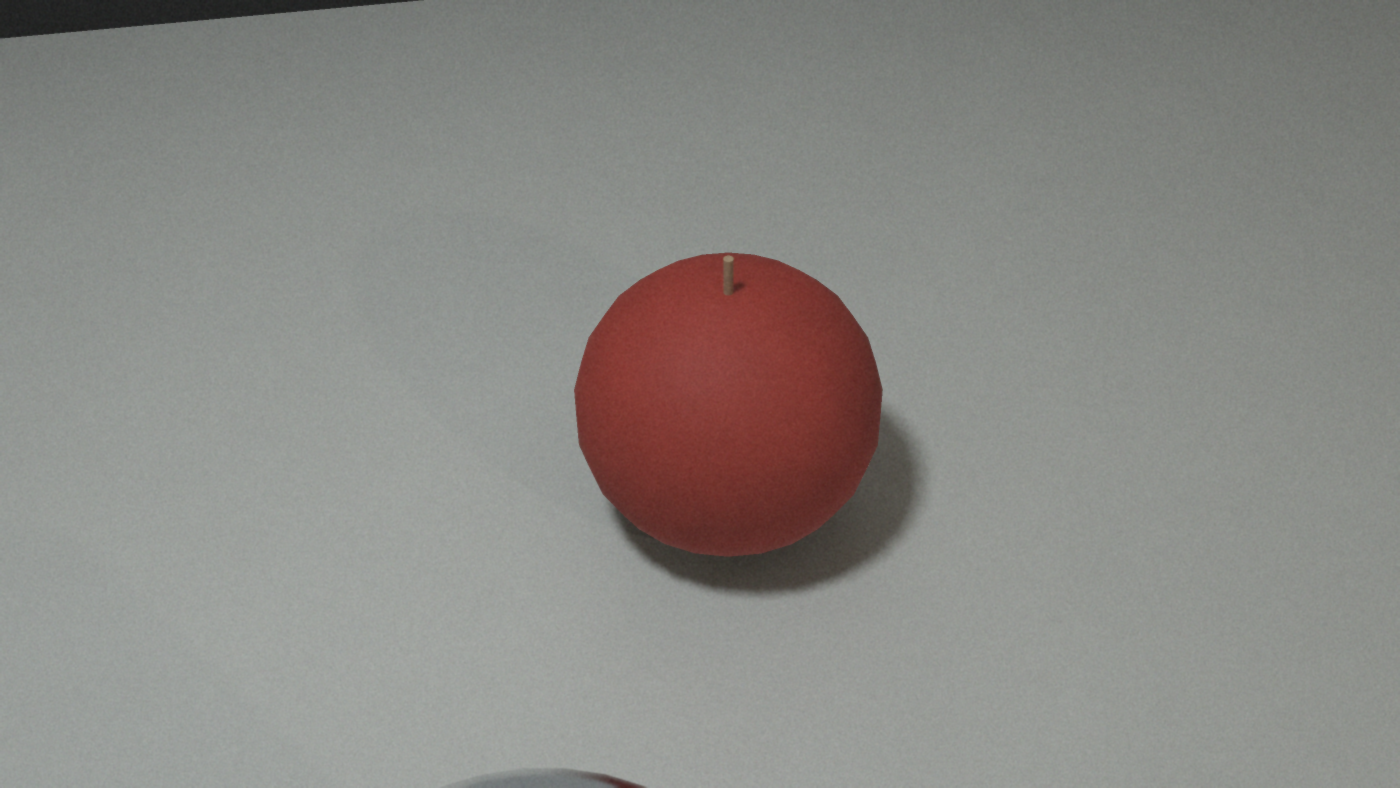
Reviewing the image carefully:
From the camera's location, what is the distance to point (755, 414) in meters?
0.374

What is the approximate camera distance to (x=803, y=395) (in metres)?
0.378

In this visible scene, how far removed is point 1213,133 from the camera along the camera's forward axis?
57.3 centimetres

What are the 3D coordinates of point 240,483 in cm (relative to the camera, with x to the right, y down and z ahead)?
(-12.8, 2.5, 44.5)

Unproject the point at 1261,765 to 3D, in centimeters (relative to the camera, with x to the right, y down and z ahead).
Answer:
(13.1, 8.7, 37.2)

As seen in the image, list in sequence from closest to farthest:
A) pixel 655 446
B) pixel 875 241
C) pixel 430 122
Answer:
pixel 655 446, pixel 875 241, pixel 430 122

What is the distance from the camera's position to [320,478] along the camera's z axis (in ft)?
1.463

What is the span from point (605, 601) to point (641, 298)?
0.260 feet

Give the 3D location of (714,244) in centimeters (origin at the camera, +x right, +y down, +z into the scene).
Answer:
(0.5, -4.9, 52.6)

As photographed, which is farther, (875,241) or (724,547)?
(875,241)

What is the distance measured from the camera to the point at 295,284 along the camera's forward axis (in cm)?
51.2

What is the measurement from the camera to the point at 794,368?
37.8 cm

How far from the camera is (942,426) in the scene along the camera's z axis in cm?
45.9

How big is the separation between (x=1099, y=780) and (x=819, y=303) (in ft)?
0.429

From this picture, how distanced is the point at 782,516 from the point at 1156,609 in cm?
10.2

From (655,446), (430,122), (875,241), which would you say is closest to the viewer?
(655,446)

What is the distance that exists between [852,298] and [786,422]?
136mm

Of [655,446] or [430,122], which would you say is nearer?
[655,446]

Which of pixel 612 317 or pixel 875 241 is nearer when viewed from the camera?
pixel 612 317

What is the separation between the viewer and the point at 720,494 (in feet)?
1.245

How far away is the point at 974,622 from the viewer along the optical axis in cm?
40.5

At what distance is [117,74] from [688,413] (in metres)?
0.348

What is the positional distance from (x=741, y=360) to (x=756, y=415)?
1.4 cm
